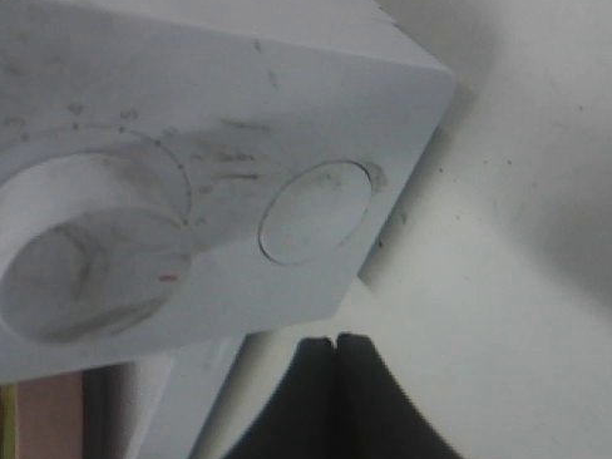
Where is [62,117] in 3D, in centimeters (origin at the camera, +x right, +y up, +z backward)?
(-4.3, 2.0, -11.3)

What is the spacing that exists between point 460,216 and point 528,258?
2.5 centimetres

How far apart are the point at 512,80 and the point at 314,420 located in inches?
4.80

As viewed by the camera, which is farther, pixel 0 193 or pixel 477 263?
pixel 477 263

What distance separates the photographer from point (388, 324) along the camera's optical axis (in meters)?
0.212

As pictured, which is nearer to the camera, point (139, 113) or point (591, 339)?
point (139, 113)

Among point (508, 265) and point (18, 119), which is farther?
point (508, 265)

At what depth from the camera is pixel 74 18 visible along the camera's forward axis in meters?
0.104

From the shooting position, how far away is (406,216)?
8.04 inches

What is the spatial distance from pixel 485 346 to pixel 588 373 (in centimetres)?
3.1

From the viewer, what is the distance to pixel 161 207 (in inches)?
4.71

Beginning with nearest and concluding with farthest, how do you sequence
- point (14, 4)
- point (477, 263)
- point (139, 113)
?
point (14, 4) < point (139, 113) < point (477, 263)

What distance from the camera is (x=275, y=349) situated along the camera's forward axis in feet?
0.846

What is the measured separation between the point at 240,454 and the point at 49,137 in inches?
2.66

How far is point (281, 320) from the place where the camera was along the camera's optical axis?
191 mm

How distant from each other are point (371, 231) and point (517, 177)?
1.73 inches

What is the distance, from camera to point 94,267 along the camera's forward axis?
0.385 feet

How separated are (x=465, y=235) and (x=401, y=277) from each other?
3.0 centimetres

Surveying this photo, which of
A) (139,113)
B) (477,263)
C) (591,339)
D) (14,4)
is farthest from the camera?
(477,263)

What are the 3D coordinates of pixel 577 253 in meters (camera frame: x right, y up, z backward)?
(0.070, -0.006, -0.159)

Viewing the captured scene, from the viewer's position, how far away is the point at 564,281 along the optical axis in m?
0.162

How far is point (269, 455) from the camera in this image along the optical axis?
7.8cm

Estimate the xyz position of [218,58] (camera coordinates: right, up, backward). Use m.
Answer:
(-0.017, 0.033, -0.122)
